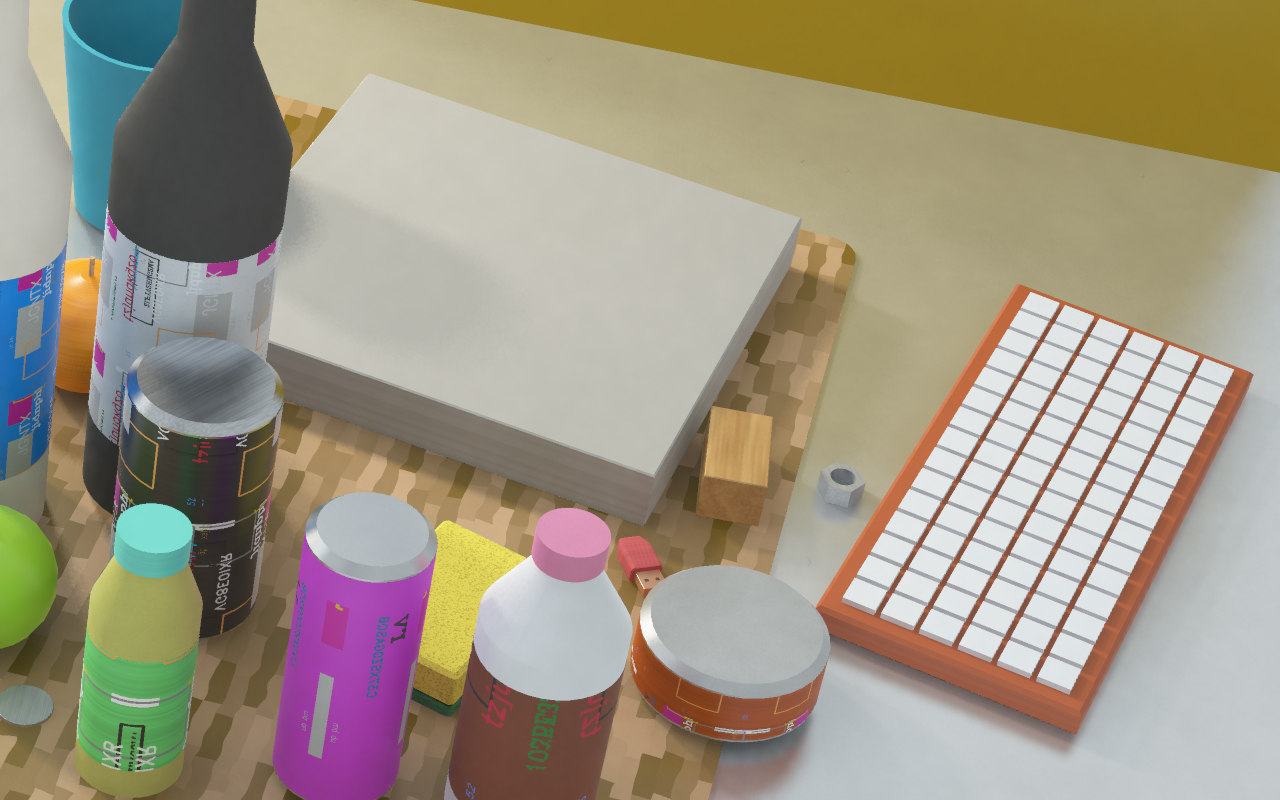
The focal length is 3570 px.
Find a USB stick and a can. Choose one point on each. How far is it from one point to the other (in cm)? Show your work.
USB stick: at (640, 563), depth ≈ 162.5 cm
Can: at (353, 647), depth ≈ 142.3 cm
Gap in the image plane ≈ 11.7 cm
Depth gap = 162.5 − 142.3 = 20.2 cm
Total distance = √(gap in the image plane² + depth gap²) = √(11.7² + 20.2²) = 23.3 cm
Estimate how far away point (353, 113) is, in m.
1.832
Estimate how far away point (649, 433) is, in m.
1.665
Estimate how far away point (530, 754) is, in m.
1.441
